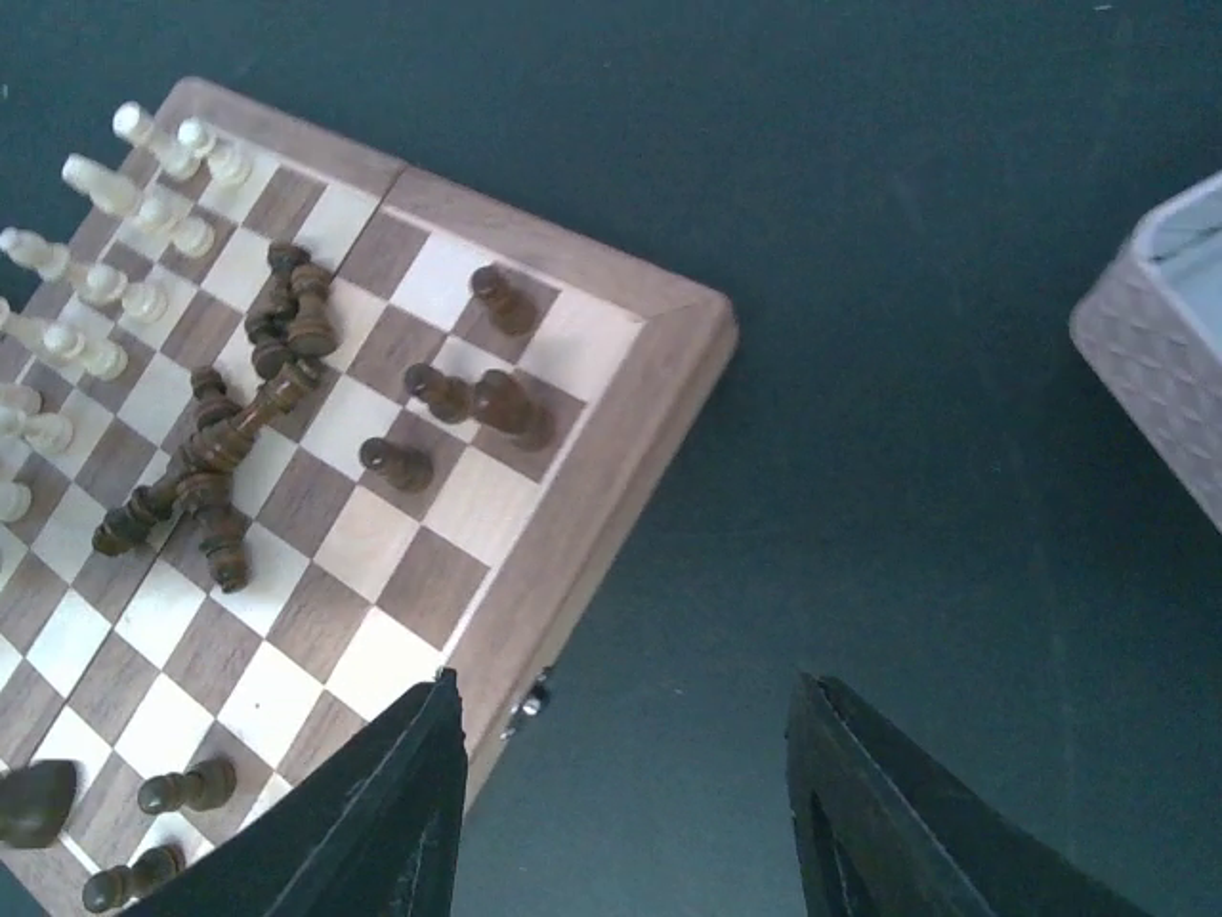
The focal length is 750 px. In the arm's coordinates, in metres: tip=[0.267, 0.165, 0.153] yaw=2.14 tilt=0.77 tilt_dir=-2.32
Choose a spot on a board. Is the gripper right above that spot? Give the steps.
Board: at (142, 669)
Where the gripper would land: (733, 696)
Gap right in the picture ≈ -0.204 m
Gap up in the picture ≈ 0.007 m
Picture right, in the arm's axes = (cos(yaw), sin(yaw)) = (cos(2.14), sin(2.14)) = (-0.539, 0.842)
Picture up, in the arm's axes = (-sin(yaw), cos(yaw)) = (-0.842, -0.539)
Move = gap right × picture right + gap up × picture up = -0.204 × (-0.539, 0.842) + 0.007 × (-0.842, -0.539) = (0.104, -0.176) m
New position = tip + move = (0.267, 0.165) + (0.104, -0.176) = (0.371, -0.011) m
Distance to move = √(0.104² + (-0.176)²) = 0.204 m
Lined up (within 0.02 m)? 0.204 ≥ 0.02, so no
